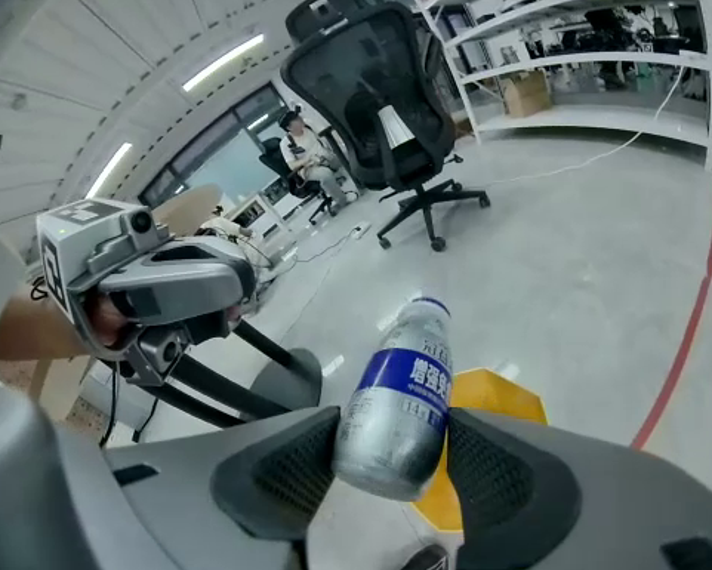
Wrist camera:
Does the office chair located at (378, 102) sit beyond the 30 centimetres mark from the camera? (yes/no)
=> Yes
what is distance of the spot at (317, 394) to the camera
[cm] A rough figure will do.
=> 85 centimetres
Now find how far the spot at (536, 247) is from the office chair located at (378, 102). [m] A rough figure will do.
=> 0.84 metres
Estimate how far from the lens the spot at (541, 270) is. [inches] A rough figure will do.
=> 25 inches
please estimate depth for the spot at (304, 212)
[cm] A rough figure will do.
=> 415 centimetres
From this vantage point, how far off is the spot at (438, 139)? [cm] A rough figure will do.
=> 81 centimetres
